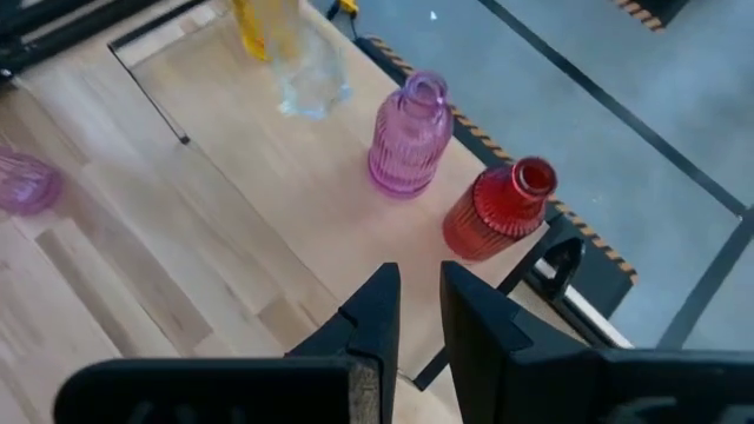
Say the depth of the pink vase @ 415,117. Tell me briefly.
Answer: Looks like 26.6 cm.
The ribbed red vase @ 496,213: how far in front of the fingers, along the direction the hand points? Tell me briefly.
Answer: I'd say 15.4 cm.
Figure out if the end effector must move up or down in its own image frame to point at the pink vase @ 415,117. Tell me briefly.
Answer: Up from the camera's view.
How far laterally do the gripper fingers have to travel to be aligned with the ribbed red vase @ 496,213? Tell me briefly.
Answer: Should be 6.8 cm to the right.
